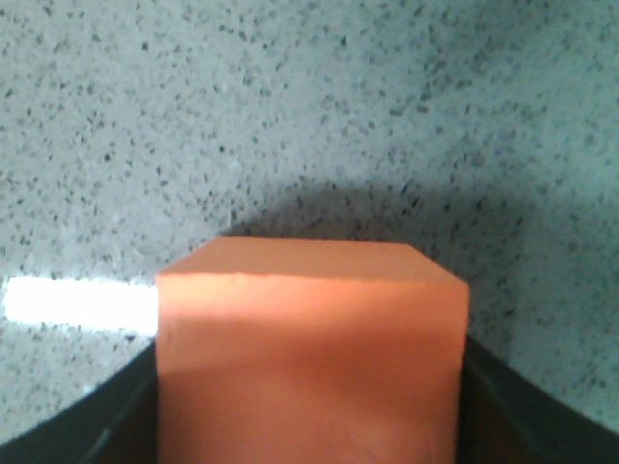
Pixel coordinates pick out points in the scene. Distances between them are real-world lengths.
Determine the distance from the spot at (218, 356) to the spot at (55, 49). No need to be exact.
Approximately 0.12 meters.

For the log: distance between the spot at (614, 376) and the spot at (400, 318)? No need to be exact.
Approximately 0.11 meters.

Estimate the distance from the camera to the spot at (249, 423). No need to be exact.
Approximately 0.09 meters.

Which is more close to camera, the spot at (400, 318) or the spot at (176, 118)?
The spot at (400, 318).

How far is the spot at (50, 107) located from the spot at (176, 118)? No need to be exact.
Approximately 0.04 meters.

